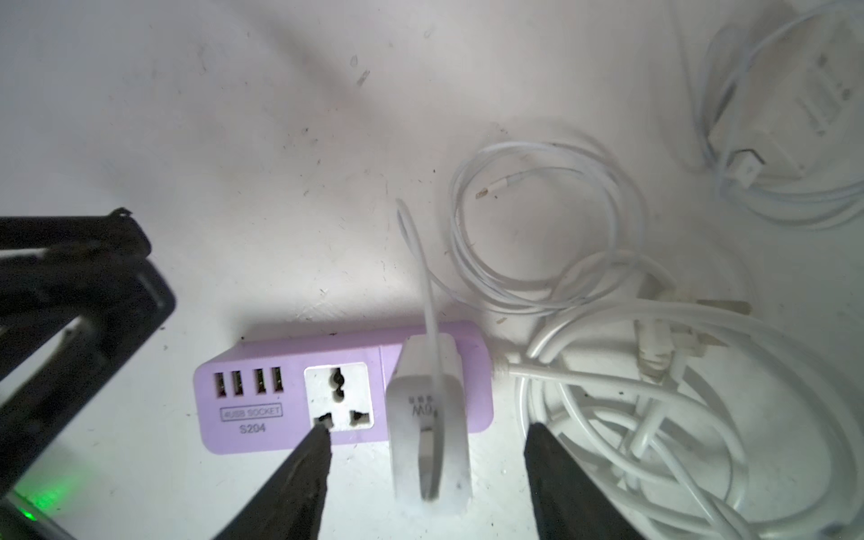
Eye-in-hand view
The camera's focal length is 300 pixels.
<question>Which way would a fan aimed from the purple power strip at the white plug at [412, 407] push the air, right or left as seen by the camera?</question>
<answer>right</answer>
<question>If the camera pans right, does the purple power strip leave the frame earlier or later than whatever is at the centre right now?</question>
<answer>earlier</answer>
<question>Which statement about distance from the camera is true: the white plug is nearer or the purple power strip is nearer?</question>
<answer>the white plug is nearer</answer>
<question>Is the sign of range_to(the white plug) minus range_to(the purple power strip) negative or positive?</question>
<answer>negative</answer>
